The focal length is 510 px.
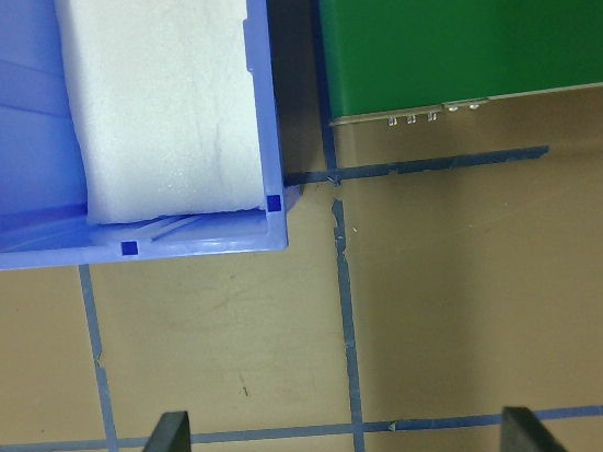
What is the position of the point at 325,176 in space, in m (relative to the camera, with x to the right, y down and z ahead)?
(0.021, -0.043, 0.448)

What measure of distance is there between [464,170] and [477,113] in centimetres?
4.9

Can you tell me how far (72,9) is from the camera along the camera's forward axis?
0.412 metres

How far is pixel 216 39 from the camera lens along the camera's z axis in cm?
40.7

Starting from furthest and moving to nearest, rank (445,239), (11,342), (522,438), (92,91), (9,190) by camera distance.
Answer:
(11,342) > (445,239) > (92,91) > (9,190) > (522,438)

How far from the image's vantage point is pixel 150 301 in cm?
47.3

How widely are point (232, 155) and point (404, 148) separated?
147 millimetres

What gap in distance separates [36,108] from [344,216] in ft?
0.848

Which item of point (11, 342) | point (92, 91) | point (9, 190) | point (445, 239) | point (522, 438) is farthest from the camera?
point (11, 342)

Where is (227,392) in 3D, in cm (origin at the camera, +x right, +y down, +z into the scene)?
(-7.1, 15.8, 47.9)

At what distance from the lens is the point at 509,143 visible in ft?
1.426

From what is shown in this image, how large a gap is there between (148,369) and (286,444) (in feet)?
0.494

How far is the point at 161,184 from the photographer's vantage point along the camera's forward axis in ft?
1.393

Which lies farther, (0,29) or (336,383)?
(336,383)

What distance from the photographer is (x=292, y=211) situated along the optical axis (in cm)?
45.4

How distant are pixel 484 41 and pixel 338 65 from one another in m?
0.103

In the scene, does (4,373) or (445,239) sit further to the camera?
(4,373)

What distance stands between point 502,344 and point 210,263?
10.84 inches

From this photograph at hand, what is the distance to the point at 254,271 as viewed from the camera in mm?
463

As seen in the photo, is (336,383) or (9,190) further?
(336,383)

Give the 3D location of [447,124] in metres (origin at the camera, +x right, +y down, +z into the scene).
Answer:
(0.124, -0.087, 0.436)

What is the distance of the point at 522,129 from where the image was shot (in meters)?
0.432

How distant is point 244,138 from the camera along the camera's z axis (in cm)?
41.5
